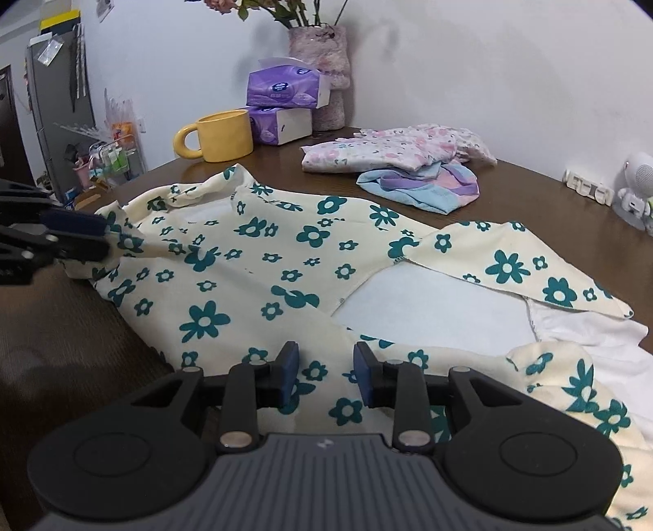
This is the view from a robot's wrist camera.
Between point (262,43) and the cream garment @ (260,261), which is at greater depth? Point (262,43)
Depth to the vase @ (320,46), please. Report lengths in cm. 48.3 centimeters
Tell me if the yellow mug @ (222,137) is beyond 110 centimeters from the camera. No
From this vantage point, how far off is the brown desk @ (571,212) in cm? 33.5 centimeters
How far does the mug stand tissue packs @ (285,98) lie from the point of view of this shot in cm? 46.9 centimeters
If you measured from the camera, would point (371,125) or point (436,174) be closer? Point (436,174)
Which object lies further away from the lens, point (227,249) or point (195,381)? Point (227,249)
